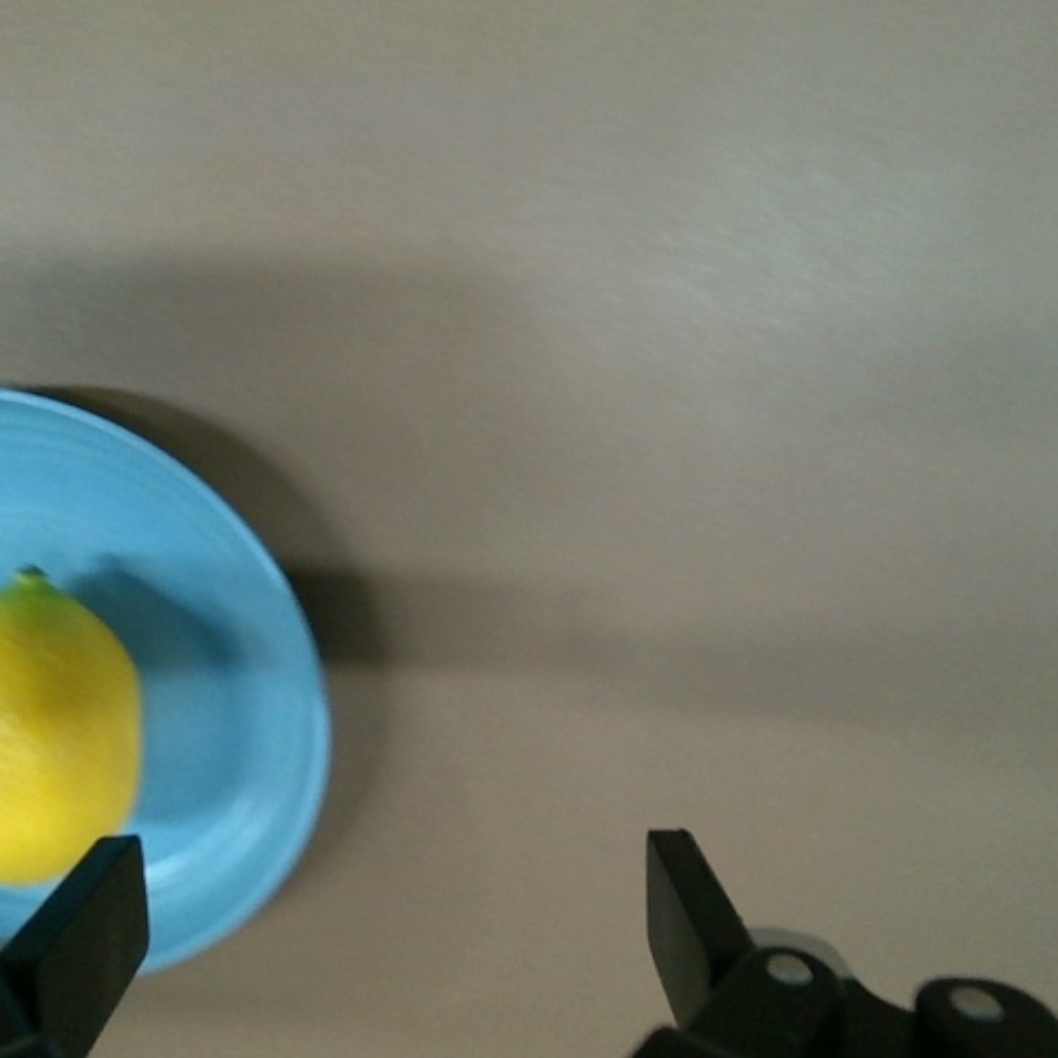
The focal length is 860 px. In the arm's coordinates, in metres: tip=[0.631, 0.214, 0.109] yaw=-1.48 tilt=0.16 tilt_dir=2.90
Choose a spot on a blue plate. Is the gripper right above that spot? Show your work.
Blue plate: at (197, 583)
Going straight down, the gripper lands at: (434, 629)
Offset right in the image ≈ -0.072 m
Offset up in the image ≈ 0.019 m
Image right, in the arm's axes = (cos(yaw), sin(yaw)) = (cos(-1.48), sin(-1.48)) = (0.091, -0.996)
Image up, in the arm's axes = (-sin(yaw), cos(yaw)) = (0.996, 0.091)
Move = offset right × image right + offset up × image up = -0.072 × (0.091, -0.996) + 0.019 × (0.996, 0.091) = (0.012, 0.073) m
New position = tip + move = (0.631, 0.214) + (0.012, 0.073) = (0.643, 0.287) m
Distance to move = √(0.012² + 0.073²) = 0.074 m
Lined up (within 0.02 m)? 0.074 ≥ 0.02, so no
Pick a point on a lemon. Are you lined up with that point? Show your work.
Lemon: at (20, 735)
Going straight down, the gripper lands at: (434, 629)
Offset right in the image ≈ -0.104 m
Offset up in the image ≈ -0.007 m
Image right, in the arm's axes = (cos(yaw), sin(yaw)) = (cos(-1.48), sin(-1.48)) = (0.091, -0.996)
Image up, in the arm's axes = (-sin(yaw), cos(yaw)) = (0.996, 0.091)
Move = offset right × image right + offset up × image up = -0.104 × (0.091, -0.996) + (-0.007) × (0.996, 0.091) = (-0.016, 0.103) m
New position = tip + move = (0.631, 0.214) + (-0.016, 0.103) = (0.615, 0.317) m
Distance to move = √((-0.016)² + 0.103²) = 0.104 m
Lined up (within 0.02 m)? 0.104 ≥ 0.02, so no
